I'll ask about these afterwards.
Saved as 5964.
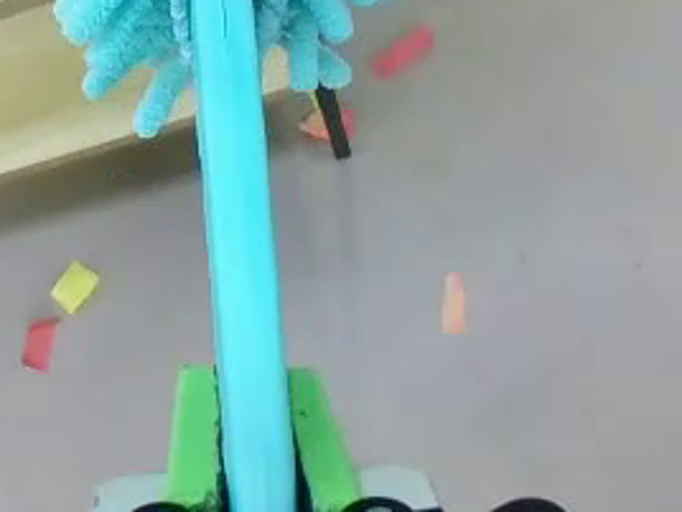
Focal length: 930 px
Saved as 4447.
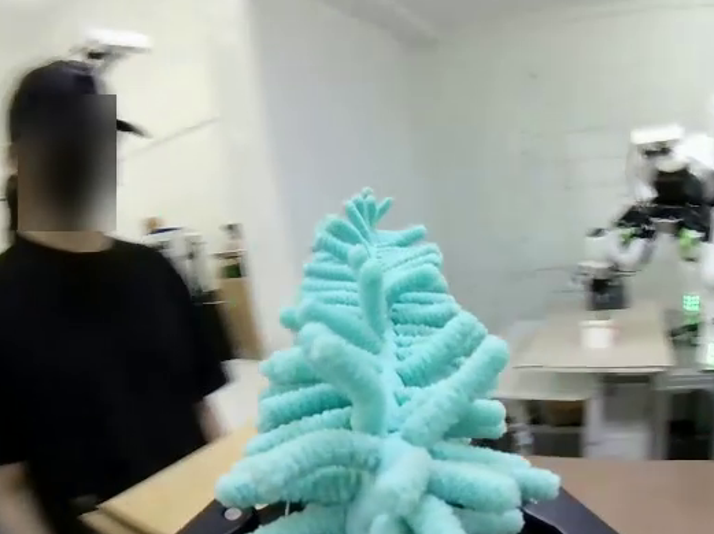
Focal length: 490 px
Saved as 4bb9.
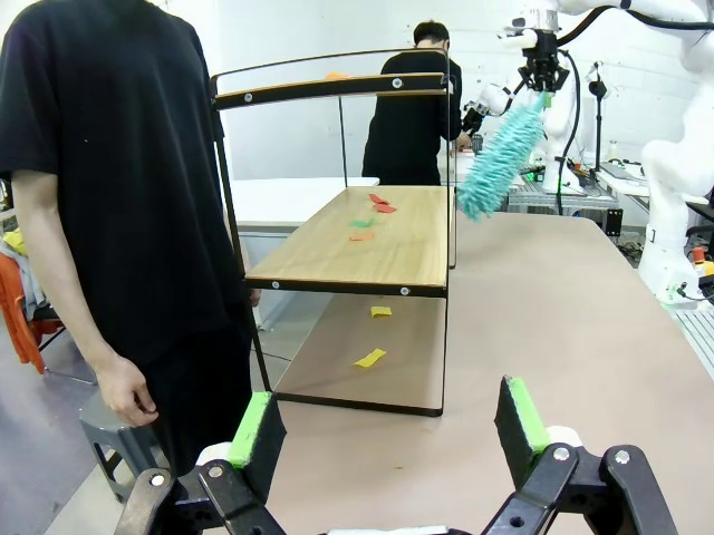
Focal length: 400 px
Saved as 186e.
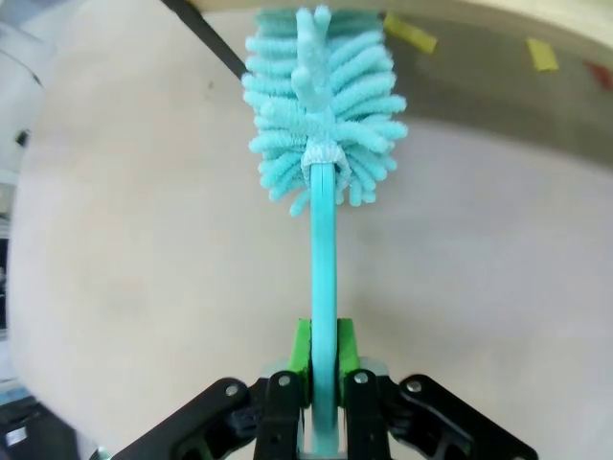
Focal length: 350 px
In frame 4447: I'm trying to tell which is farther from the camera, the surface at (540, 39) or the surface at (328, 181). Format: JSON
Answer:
{"result": "surface at (540, 39)"}
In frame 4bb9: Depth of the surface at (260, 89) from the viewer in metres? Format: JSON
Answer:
{"result_m": 0.307}
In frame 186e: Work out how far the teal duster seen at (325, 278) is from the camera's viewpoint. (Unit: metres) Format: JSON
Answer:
{"result_m": 0.120}
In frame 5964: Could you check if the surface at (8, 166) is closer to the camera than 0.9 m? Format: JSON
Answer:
{"result": true}
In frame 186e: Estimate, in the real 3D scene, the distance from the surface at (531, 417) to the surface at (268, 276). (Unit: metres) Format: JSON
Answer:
{"result_m": 0.240}
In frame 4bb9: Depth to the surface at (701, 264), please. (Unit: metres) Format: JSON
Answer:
{"result_m": 0.843}
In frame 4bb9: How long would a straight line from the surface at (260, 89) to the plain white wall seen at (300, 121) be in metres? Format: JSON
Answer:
{"result_m": 2.615}
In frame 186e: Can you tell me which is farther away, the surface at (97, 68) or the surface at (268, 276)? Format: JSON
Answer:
{"result": "surface at (97, 68)"}
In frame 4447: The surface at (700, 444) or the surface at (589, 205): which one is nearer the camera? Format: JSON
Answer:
{"result": "surface at (700, 444)"}
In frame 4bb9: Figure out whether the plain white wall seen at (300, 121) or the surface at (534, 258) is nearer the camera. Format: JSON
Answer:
{"result": "surface at (534, 258)"}
